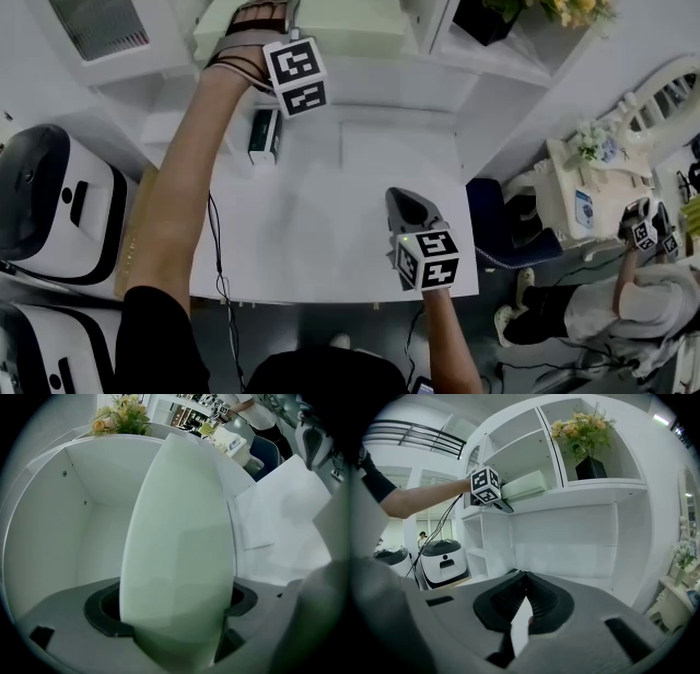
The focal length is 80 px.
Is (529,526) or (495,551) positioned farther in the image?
(529,526)

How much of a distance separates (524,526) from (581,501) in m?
0.380

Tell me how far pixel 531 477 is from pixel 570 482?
119 millimetres

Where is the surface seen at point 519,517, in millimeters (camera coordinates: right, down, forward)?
(-48, -98, 589)

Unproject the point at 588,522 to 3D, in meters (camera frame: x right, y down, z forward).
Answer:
(0.336, -0.047, 0.388)

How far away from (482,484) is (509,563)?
0.560 metres

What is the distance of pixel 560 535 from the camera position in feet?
1.531

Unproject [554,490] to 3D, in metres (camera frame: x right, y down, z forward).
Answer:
(0.086, -0.126, 0.233)

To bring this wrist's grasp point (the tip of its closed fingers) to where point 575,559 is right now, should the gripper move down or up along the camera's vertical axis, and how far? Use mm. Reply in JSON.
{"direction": "down", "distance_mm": 118}

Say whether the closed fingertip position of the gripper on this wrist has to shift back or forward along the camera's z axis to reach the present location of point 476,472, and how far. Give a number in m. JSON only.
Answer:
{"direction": "forward", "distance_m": 0.077}

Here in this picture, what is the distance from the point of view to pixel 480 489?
191mm

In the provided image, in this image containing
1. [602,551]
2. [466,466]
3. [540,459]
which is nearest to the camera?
[602,551]

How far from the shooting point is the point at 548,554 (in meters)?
0.516

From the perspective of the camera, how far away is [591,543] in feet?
1.271

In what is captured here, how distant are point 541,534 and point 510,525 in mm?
248

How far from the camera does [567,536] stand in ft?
1.471

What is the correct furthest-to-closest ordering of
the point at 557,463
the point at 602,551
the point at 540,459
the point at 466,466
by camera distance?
the point at 466,466 → the point at 540,459 → the point at 602,551 → the point at 557,463

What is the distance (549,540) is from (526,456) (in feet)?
1.732

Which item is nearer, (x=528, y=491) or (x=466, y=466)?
(x=528, y=491)

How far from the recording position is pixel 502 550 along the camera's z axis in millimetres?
550

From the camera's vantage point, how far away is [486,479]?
0.599 ft

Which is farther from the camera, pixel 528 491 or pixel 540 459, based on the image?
pixel 540 459

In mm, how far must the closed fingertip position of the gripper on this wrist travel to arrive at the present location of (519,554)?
534

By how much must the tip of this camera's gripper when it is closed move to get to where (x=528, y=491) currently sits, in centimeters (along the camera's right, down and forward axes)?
(1.4, -18.2, 14.6)

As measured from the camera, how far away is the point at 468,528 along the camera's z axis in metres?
0.575

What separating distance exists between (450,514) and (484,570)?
623.1 centimetres

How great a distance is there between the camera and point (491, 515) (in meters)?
0.468
